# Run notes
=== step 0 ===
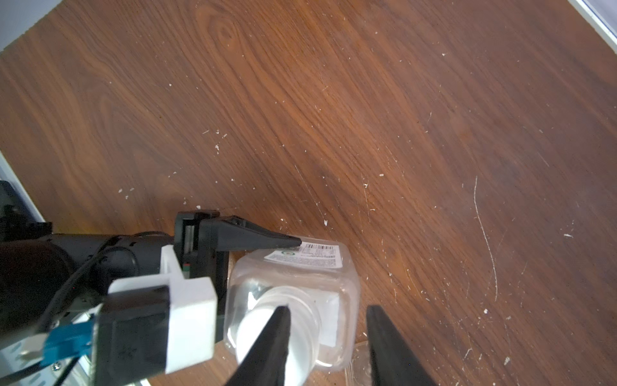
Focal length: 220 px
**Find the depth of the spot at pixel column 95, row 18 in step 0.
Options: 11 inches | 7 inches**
11 inches

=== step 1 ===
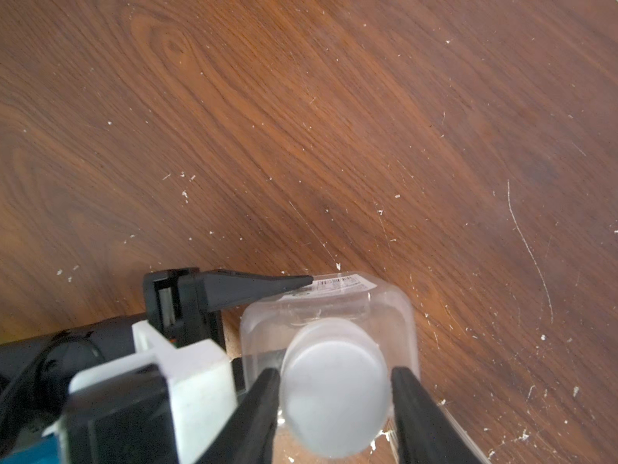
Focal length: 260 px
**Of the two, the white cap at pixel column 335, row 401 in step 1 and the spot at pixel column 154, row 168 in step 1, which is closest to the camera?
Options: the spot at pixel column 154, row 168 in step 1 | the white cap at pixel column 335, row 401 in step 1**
the white cap at pixel column 335, row 401 in step 1

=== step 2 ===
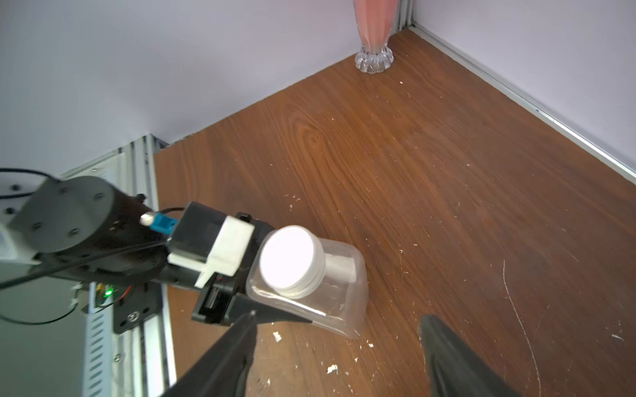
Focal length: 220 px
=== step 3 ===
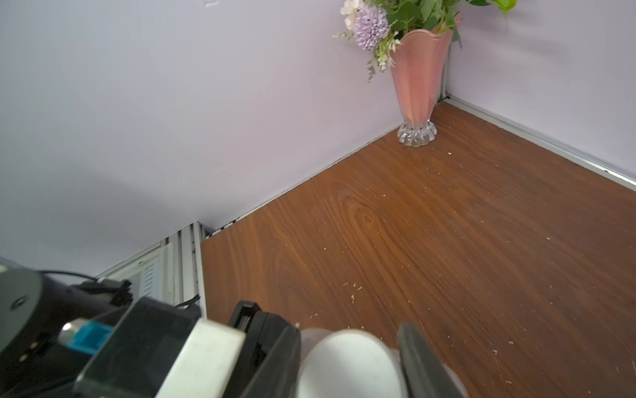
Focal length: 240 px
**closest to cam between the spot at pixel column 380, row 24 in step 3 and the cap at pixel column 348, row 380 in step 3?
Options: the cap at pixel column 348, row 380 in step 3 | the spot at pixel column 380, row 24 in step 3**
the cap at pixel column 348, row 380 in step 3

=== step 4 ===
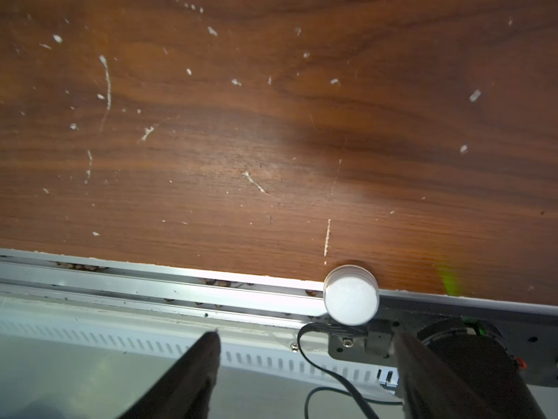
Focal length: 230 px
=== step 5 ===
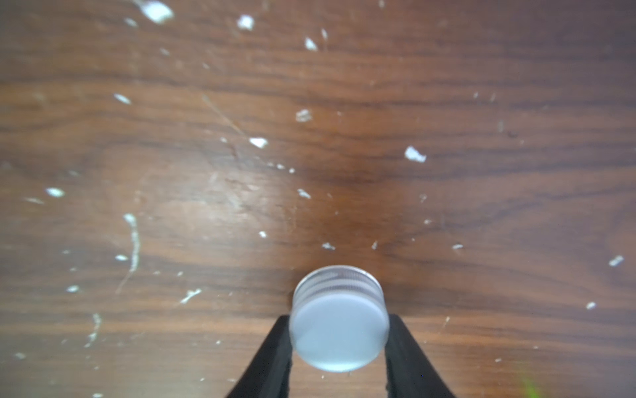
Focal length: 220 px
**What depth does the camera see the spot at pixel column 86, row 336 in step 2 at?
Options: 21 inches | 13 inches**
13 inches

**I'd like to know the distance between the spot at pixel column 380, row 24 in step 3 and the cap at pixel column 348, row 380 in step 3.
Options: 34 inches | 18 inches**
18 inches

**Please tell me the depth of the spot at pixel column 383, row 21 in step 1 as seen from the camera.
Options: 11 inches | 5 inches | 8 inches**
11 inches

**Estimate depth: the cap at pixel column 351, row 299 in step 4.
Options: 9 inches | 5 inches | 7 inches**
7 inches

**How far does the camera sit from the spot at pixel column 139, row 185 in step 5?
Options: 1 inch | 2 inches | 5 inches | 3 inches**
3 inches

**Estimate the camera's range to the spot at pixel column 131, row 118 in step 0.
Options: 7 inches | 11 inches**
11 inches

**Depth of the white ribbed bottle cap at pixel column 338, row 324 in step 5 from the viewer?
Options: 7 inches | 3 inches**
3 inches

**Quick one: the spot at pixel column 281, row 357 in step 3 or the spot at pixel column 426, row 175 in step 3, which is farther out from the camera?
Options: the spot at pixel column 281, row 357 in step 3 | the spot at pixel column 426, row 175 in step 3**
the spot at pixel column 426, row 175 in step 3

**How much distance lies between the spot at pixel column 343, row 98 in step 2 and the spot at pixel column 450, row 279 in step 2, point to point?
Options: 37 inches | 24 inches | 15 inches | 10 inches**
15 inches

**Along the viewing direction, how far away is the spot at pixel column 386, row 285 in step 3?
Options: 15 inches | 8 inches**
15 inches

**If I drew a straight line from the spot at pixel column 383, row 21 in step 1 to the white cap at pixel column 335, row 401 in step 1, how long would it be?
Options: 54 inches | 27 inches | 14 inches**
14 inches

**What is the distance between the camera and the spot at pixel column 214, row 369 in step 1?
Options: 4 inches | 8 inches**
4 inches

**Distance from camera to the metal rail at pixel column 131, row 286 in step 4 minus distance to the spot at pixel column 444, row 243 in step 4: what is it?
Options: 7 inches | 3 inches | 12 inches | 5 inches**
3 inches

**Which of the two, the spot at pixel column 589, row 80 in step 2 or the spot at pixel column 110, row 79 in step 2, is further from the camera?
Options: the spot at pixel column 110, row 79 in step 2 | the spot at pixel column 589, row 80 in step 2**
the spot at pixel column 110, row 79 in step 2

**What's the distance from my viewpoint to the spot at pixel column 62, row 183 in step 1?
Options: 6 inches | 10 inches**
10 inches

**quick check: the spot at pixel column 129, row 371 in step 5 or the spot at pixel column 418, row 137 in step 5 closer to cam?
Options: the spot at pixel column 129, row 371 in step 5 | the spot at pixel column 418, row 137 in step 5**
the spot at pixel column 418, row 137 in step 5

